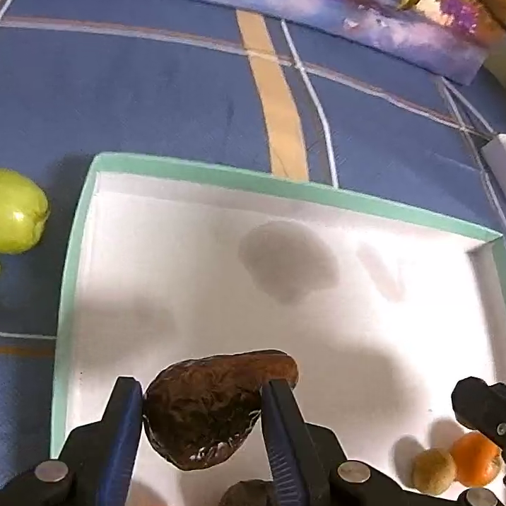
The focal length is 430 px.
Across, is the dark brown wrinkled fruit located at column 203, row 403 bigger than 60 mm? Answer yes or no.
no
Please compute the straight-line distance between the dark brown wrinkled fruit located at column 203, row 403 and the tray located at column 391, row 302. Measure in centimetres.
roughly 17.6 cm
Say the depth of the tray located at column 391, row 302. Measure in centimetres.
Looks like 24.3 cm.
